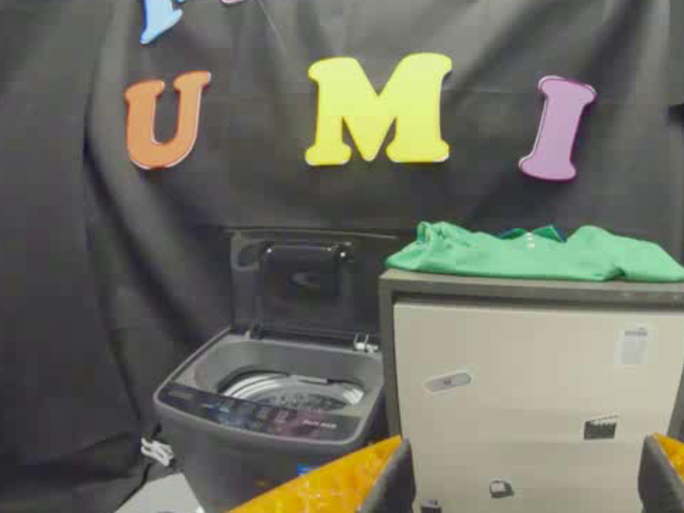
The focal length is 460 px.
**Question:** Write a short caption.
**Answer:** A green garment rests on a cabinet beside an open top-loading washing machine, under colorful letters.

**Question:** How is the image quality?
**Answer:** The image is somewhat soft and low in resolution, but the main objects are easy to make out.

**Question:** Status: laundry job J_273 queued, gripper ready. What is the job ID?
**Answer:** J_273

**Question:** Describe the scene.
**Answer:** A dark top-loading washing machine with its lid open stands beside a pale-fronted cabinet with a green garment on top. Colorful letters, including U, M and I, hang on a black cloth backdrop. Orange gripper fingers show at the bottom of the view.

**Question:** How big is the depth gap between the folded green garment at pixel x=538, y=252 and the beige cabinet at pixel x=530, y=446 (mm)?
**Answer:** 79

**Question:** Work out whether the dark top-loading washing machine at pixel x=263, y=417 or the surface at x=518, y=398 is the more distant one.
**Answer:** dark top-loading washing machine at pixel x=263, y=417

